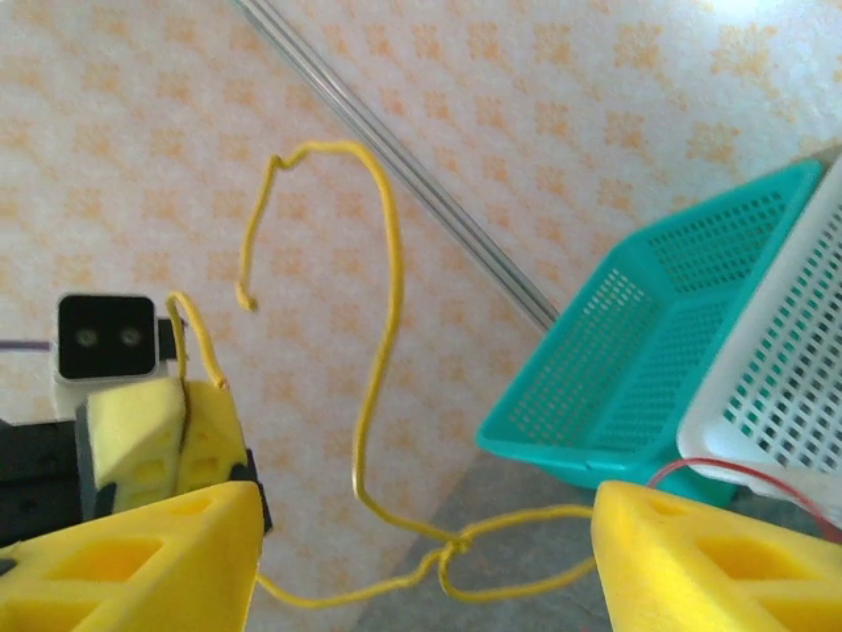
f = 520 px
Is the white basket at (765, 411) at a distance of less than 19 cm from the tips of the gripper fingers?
No.
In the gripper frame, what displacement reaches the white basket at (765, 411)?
Right 21.8 cm, down 12.9 cm, forward 19.9 cm.
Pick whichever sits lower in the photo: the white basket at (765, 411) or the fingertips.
The fingertips.
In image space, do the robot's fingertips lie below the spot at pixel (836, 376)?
Yes.
